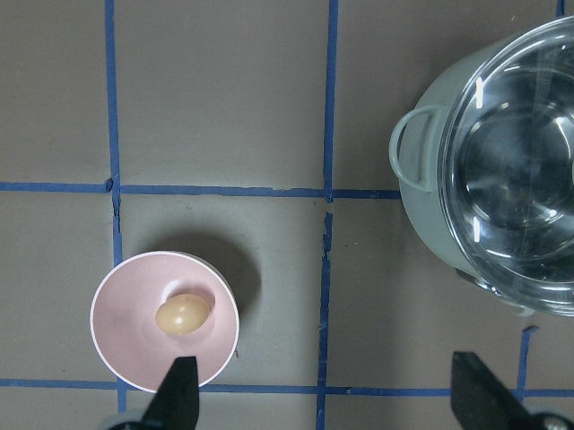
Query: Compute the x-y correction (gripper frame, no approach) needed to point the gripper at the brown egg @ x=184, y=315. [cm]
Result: Left: 12.7 cm, down: 8.1 cm.
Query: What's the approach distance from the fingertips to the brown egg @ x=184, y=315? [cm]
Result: About 27.7 cm.
